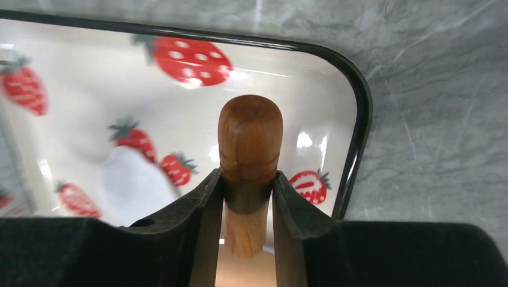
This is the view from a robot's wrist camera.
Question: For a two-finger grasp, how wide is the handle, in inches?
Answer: 1.0

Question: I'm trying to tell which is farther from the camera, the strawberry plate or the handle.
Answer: strawberry plate

